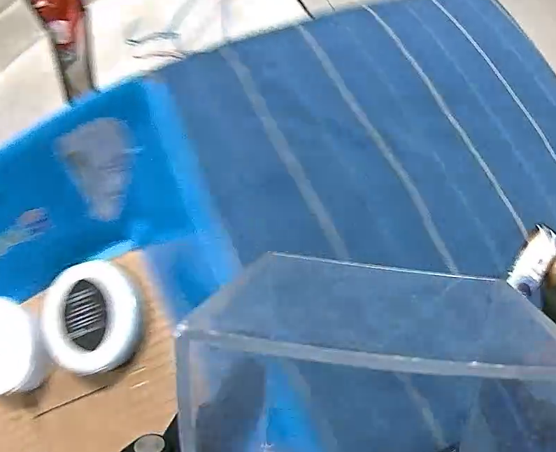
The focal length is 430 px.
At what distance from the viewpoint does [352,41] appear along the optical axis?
1.202ft

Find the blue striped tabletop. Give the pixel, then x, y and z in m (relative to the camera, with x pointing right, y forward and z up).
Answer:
[367,134], at (0.071, 0.336, 0.074)

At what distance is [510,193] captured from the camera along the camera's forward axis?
0.31 metres

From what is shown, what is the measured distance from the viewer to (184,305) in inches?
11.13

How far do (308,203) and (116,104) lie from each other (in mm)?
158

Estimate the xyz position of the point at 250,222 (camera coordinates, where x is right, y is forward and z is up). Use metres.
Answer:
(-0.021, 0.322, 0.003)

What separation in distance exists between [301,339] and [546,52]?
5.178ft

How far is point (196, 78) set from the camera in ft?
1.21

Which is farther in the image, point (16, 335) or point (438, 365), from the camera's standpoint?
point (16, 335)

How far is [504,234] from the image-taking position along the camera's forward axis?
0.990 feet

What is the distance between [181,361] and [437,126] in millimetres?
322

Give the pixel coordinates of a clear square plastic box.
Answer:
(381, 428)

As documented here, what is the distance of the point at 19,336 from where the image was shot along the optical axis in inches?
10.83

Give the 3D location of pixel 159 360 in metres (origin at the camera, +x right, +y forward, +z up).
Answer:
(-0.089, 0.295, -0.095)

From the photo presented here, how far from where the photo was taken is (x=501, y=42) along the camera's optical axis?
0.36 meters

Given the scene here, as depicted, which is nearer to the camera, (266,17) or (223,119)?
(223,119)

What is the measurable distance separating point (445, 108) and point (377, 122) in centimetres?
6.3

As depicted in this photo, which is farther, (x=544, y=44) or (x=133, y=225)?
(x=544, y=44)

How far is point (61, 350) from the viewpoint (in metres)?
0.27
